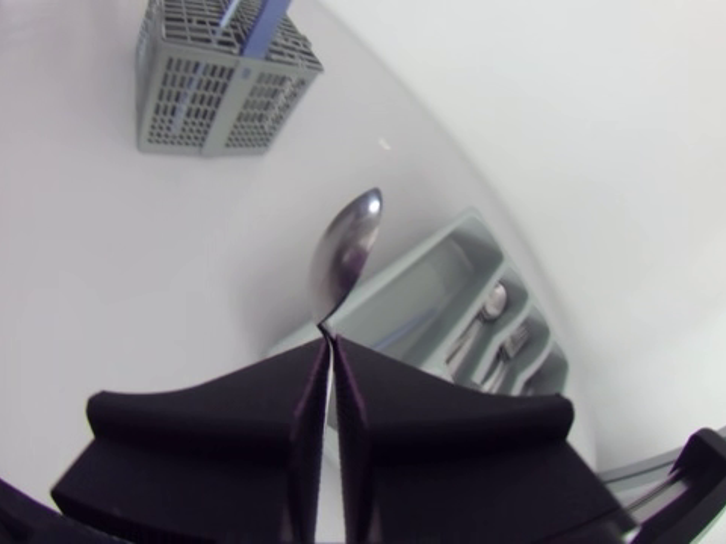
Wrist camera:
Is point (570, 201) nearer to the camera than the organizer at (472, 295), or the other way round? The organizer at (472, 295).
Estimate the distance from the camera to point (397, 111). 61.1 centimeters.
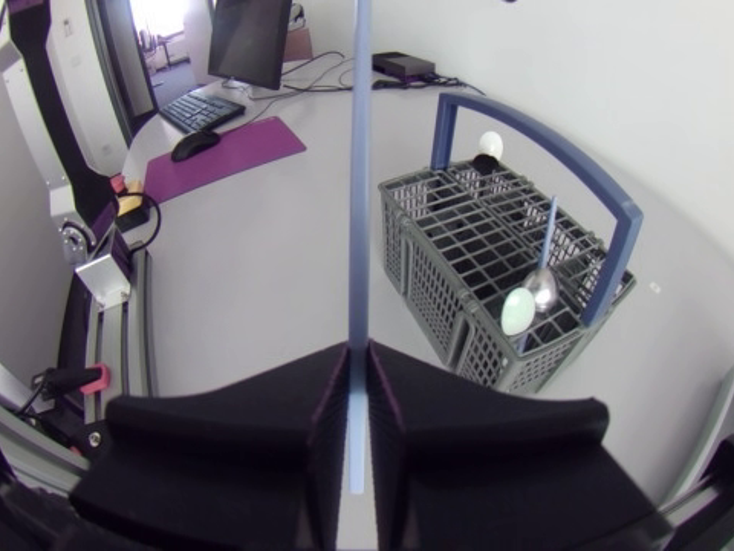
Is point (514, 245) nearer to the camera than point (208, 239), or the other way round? Point (514, 245).
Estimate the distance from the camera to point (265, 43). 75.8 centimeters.
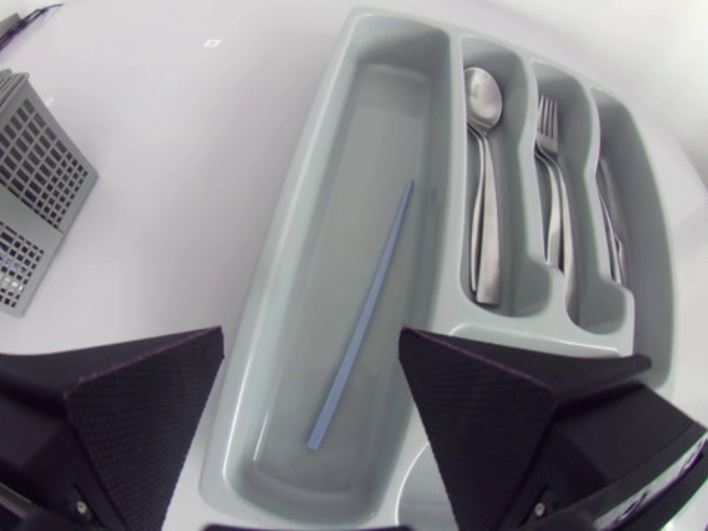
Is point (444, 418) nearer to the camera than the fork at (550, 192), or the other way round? Point (444, 418).
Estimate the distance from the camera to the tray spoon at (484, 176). 22.3 centimeters.
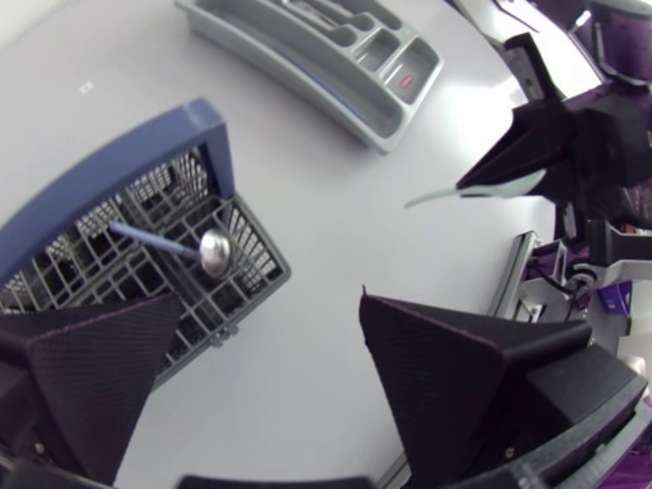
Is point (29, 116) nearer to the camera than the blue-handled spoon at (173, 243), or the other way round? The blue-handled spoon at (173, 243).
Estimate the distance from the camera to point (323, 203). 34.2 centimeters.
